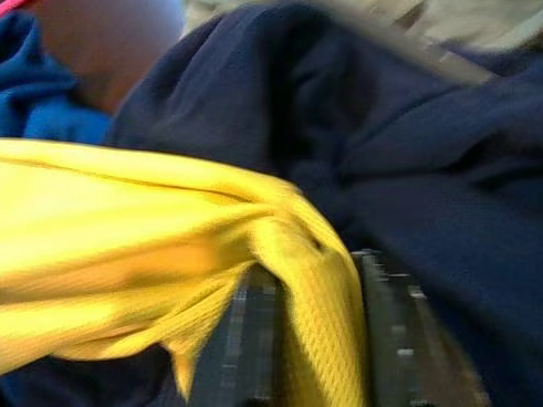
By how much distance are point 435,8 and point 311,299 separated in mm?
155

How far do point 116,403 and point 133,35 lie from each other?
0.227 meters

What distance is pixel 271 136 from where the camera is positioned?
0.127 m

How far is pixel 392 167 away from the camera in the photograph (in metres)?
0.134

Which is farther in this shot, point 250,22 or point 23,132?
point 23,132

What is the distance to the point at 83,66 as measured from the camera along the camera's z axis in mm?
301

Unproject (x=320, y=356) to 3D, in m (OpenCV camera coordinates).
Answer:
(0.008, 0.026, 0.077)

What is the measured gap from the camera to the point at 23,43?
266 mm

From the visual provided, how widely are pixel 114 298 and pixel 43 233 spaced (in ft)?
0.076

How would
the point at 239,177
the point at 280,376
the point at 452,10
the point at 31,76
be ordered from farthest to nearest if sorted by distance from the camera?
the point at 31,76
the point at 452,10
the point at 239,177
the point at 280,376

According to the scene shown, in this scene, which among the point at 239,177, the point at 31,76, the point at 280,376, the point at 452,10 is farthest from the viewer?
the point at 31,76

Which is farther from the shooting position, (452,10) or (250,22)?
(452,10)

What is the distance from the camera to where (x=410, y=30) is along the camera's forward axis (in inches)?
7.39

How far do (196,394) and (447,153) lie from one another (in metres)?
0.092

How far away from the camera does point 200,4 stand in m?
0.225

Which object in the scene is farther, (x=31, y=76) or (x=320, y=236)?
(x=31, y=76)

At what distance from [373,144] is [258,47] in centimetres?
4.5

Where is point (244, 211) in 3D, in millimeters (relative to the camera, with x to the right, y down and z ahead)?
(-6, 2, 103)

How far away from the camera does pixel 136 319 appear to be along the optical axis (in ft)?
0.360

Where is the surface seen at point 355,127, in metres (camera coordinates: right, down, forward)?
(0.027, -0.025, 0.147)

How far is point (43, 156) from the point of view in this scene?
13.5cm

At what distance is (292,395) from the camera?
0.075m

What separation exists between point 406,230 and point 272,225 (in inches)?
1.54
